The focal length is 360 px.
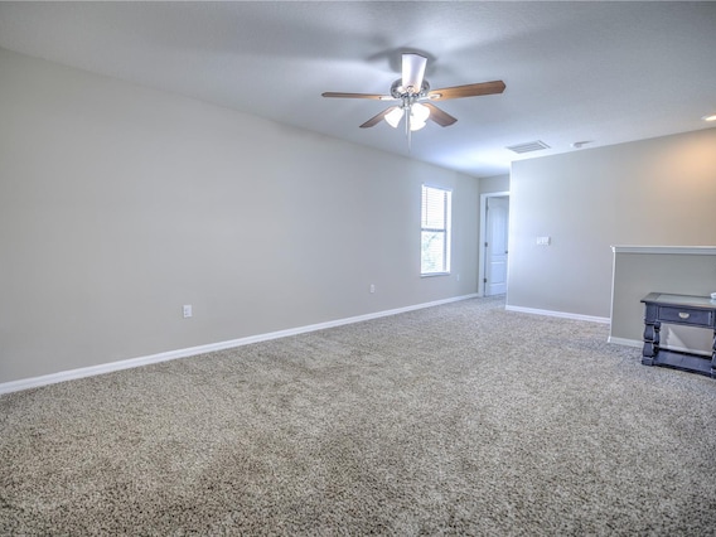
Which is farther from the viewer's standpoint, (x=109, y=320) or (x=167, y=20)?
(x=109, y=320)

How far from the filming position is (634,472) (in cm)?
169

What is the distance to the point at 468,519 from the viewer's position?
4.57ft

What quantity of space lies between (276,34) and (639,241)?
4988mm

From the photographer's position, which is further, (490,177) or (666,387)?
(490,177)

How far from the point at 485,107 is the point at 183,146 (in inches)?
116

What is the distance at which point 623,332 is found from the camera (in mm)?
3791

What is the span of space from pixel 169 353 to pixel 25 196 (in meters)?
1.65

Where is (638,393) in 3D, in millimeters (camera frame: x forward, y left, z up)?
(2568, -2022, -904)

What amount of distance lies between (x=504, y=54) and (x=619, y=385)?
261cm

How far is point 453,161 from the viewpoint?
19.2 feet

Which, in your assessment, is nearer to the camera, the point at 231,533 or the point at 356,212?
the point at 231,533

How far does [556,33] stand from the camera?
2.31m

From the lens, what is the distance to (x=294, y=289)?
4.27 metres

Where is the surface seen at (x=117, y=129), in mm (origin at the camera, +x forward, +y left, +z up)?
(2992, 2017, 1170)

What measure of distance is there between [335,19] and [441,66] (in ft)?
3.17

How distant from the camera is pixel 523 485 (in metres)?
1.59

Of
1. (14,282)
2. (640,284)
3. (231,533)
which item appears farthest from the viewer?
(640,284)

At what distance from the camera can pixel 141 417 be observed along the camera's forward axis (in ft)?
7.31

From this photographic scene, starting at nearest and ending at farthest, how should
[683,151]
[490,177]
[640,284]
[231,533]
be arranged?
1. [231,533]
2. [640,284]
3. [683,151]
4. [490,177]

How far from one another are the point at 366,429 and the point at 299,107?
3.05m

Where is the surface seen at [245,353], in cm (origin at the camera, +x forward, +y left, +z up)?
(352, 112, -84)

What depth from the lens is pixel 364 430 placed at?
81.3 inches
